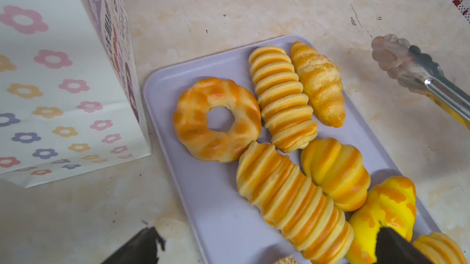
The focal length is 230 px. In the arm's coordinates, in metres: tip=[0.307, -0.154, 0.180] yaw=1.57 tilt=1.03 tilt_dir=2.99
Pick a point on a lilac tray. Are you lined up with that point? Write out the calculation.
Lilac tray: pixel (240, 245)
Spot straight below the gripper: (225, 253)
Gap right in the picture ≈ 0.015 m
Gap up in the picture ≈ 0.006 m
Picture right, in the arm's axes = (cos(yaw), sin(yaw)) = (cos(1.57), sin(1.57)) = (0.001, 1.000)
Picture up, in the arm's axes = (-sin(yaw), cos(yaw)) = (-1.000, 0.001)
Move = gap right × picture right + gap up × picture up = 0.015 × (0.001, 1.000) + 0.006 × (-1.000, 0.001) = (-0.006, 0.015) m
Target = tip + move = (0.307, -0.154) + (-0.006, 0.015) = (0.301, -0.139) m
Distance to move = √((-0.006)² + 0.015²) = 0.016 m
Lined up (within 0.02 m)? 0.016 < 0.02, so yes
